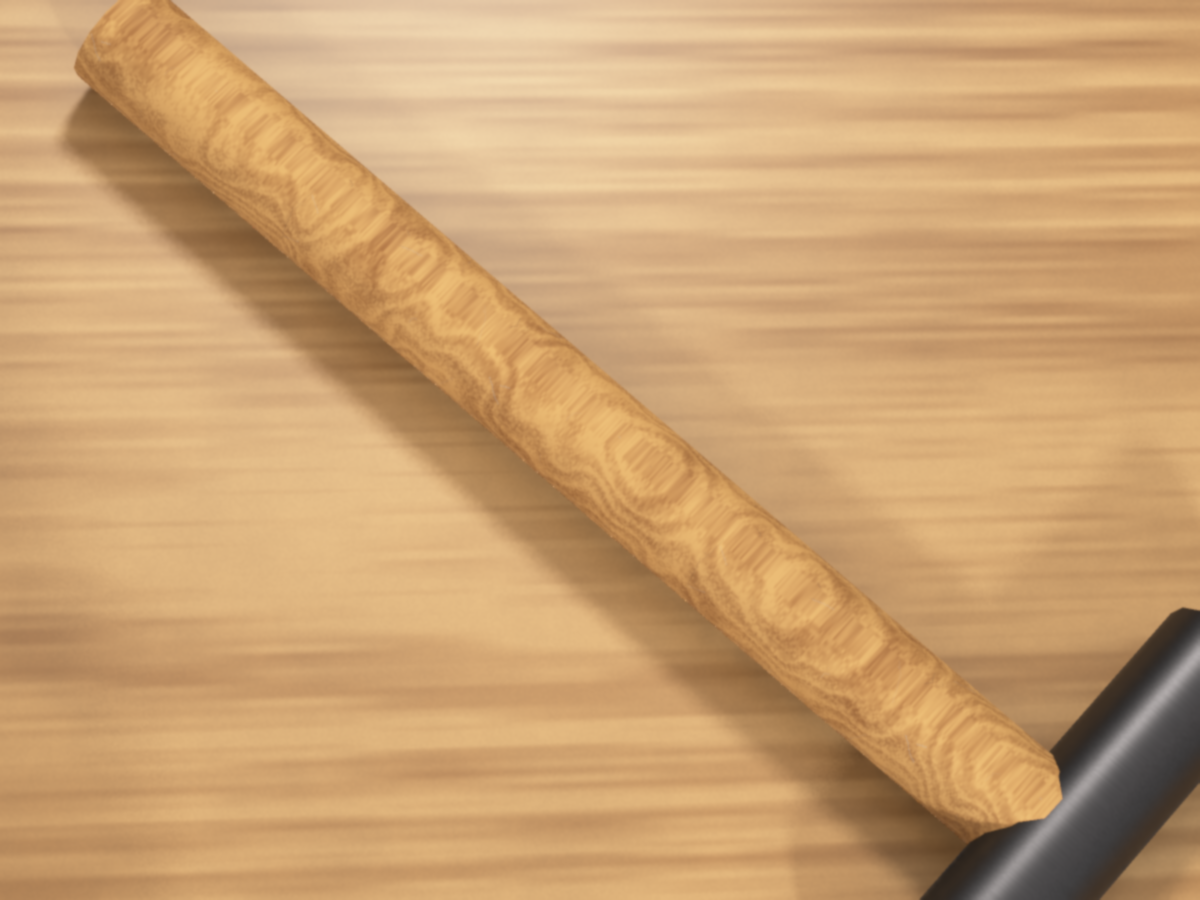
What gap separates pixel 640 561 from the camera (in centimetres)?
82.4

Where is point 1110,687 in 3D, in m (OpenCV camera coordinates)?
(0.104, 0.048, 0.818)

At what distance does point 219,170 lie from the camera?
83.4 cm

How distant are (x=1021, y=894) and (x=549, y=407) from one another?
137mm

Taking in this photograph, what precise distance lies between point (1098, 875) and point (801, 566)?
0.280 ft

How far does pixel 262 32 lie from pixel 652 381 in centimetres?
11.5

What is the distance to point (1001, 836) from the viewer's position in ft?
2.614

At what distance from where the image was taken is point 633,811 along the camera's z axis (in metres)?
0.813

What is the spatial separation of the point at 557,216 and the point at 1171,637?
0.159m

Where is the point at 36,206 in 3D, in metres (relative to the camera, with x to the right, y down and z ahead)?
(-0.119, -0.051, 0.846)

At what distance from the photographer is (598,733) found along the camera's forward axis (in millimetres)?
818

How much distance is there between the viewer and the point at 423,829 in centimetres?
80.6

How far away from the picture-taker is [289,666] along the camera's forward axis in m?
0.815

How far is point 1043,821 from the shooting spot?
79.6cm

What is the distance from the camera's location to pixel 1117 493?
0.853 metres

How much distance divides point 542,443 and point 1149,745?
0.137 metres

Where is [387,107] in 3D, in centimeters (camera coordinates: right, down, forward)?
(-4.6, -7.4, 86.6)

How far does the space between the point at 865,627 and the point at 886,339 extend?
80 millimetres
